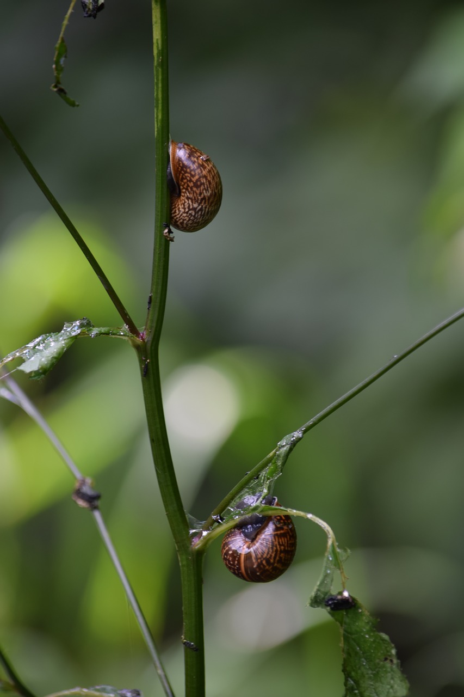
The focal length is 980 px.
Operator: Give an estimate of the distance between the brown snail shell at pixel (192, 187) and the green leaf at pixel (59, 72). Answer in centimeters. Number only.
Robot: 4.1
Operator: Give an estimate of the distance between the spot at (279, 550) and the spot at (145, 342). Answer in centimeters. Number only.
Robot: 6.1
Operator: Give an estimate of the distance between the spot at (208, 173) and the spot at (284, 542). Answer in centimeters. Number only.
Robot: 8.7
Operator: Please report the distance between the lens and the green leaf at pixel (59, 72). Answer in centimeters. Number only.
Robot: 19.7
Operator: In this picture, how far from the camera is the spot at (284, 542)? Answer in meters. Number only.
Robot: 0.225
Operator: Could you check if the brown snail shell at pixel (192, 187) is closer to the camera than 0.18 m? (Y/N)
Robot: N
